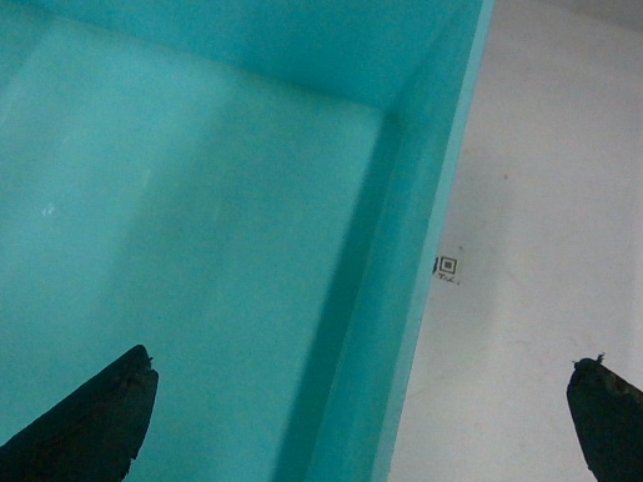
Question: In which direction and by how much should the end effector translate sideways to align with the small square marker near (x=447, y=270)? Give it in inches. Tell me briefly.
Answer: Should be 2.1 in right.

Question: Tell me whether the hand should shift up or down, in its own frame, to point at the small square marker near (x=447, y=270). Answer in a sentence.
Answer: Shift down.

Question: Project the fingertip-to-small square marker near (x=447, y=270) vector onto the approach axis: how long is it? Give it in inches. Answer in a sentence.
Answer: I'd say 5.5 in.

